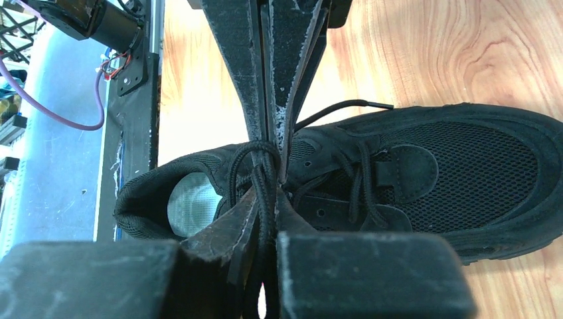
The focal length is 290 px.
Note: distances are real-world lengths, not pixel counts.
Pixel (536, 50) and pixel (199, 169) sit about 23.0 centimetres from each other.
The depth of pixel (203, 243) is 7.8 centimetres.
The distance between the lens and pixel (433, 97) is 20.8 centimetres.
Going straight from pixel (433, 97) to pixel (442, 151) covers 9.0 centimetres.
Between pixel (281, 86) and pixel (199, 169), the one that comes first in depth is pixel (281, 86).
The depth of pixel (435, 207) is 13.3 centimetres.
